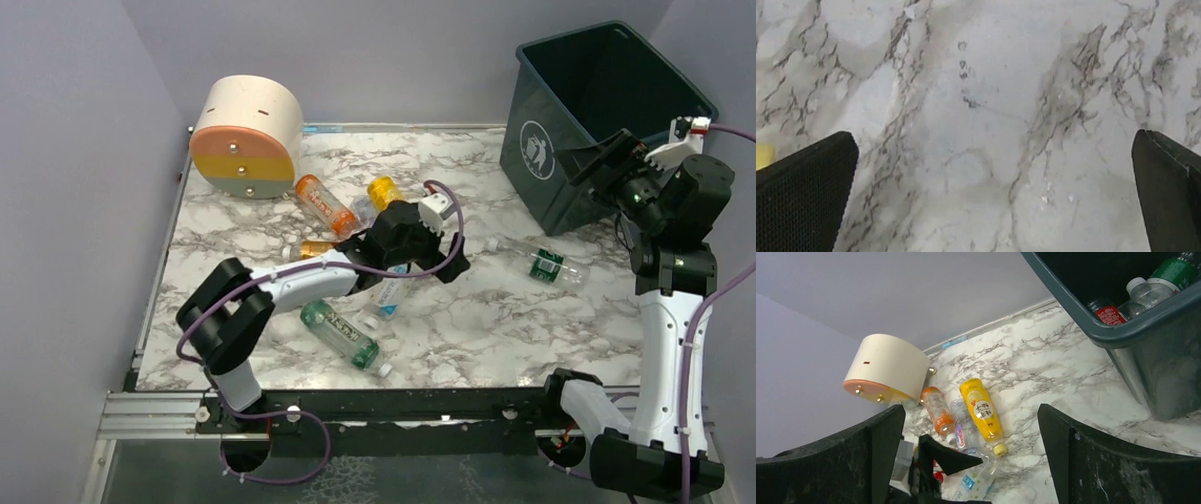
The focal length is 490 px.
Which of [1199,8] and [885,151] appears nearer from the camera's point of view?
[885,151]

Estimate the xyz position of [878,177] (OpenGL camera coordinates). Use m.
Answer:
(-0.053, -0.027, -0.274)

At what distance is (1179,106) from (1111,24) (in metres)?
0.07

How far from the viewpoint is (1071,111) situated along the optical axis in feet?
1.01

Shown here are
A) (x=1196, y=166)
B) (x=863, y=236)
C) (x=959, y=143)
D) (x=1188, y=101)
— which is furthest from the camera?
(x=1188, y=101)

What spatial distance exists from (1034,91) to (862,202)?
0.394ft

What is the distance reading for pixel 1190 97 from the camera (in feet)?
1.09

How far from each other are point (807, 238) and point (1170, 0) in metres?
0.31

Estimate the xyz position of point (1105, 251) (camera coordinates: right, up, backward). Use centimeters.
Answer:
(7.7, -7.5, -29.6)

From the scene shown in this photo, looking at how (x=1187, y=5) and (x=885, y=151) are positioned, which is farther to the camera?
(x=1187, y=5)

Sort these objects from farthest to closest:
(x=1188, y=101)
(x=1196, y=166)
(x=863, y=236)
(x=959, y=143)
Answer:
(x=1188, y=101) → (x=959, y=143) → (x=863, y=236) → (x=1196, y=166)

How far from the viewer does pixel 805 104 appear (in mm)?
272

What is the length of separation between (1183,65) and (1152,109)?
0.148 feet

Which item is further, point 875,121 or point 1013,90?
point 1013,90

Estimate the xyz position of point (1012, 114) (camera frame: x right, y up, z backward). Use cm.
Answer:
(2.1, 0.8, -29.8)

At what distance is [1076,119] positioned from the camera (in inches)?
12.10

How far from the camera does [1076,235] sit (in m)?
0.29

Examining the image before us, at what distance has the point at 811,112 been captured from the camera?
27.1 cm

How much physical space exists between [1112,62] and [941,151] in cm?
13.0

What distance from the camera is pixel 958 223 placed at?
27.9 centimetres

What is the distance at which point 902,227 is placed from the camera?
27.2 cm

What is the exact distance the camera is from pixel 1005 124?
0.970 ft

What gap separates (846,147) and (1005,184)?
0.511 feet
